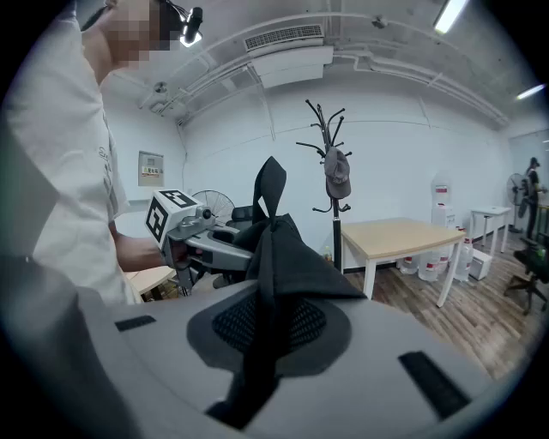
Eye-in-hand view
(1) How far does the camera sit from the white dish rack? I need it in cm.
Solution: Not in view
(2) Is there a coat rack in this image? Yes or no?
Solution: Yes
(3) What's the depth of the point at (352, 195) in this frame? I need it in cm.
Solution: 154
(4) depth of the point at (243, 151)
I need it in cm.
Solution: 180
